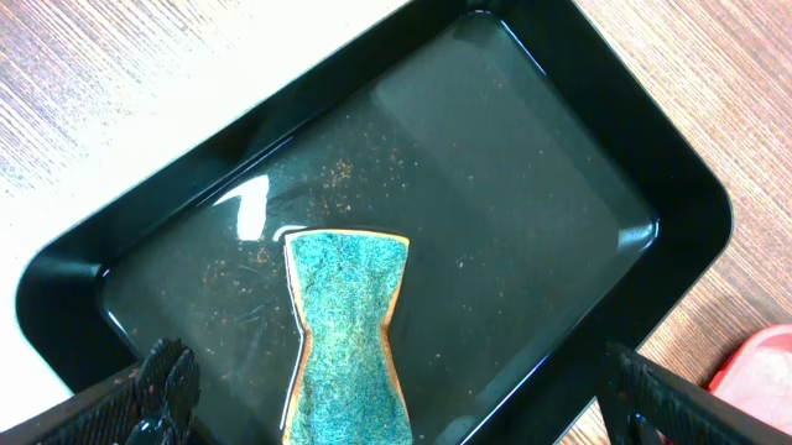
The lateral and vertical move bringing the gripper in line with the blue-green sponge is 18 millimeters left and 66 millimeters down.
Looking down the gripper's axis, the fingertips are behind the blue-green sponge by 41 millimeters.
